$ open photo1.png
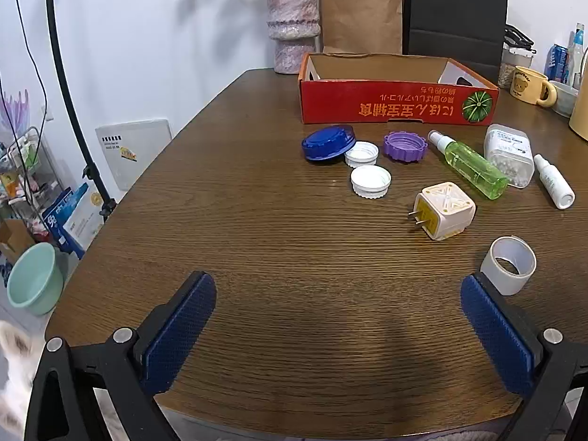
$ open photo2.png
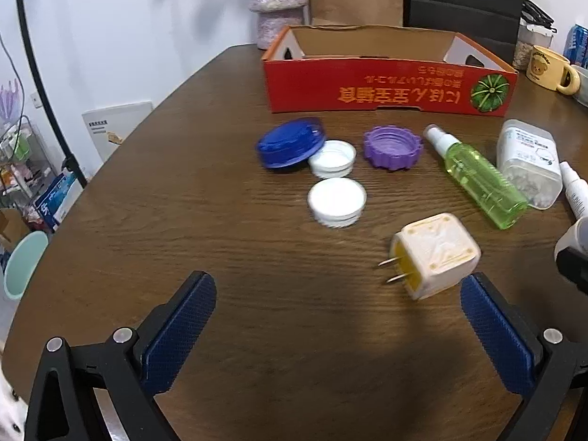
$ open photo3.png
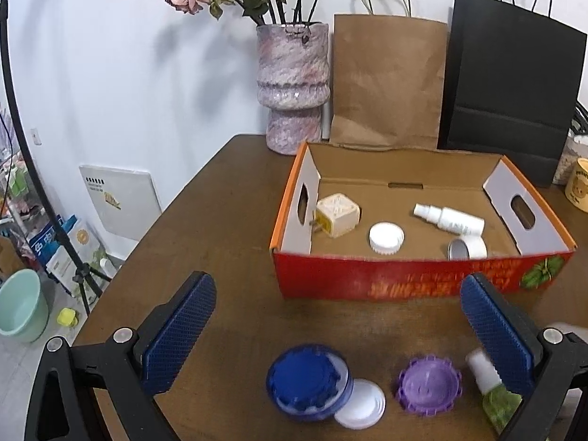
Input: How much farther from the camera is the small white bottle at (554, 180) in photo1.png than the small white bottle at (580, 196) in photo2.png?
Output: 7.8 cm
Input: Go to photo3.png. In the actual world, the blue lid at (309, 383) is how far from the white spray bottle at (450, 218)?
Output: 26.4 cm
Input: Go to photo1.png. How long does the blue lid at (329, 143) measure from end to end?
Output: 6.5 cm
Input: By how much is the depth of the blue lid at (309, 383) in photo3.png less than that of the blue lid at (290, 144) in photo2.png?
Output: 7.1 cm
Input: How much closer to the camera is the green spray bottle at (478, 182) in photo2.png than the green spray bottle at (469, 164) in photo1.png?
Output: 8.6 cm
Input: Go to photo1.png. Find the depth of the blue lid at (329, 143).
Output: 33.1 cm
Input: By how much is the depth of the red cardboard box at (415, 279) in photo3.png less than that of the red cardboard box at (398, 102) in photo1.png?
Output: 17.0 cm
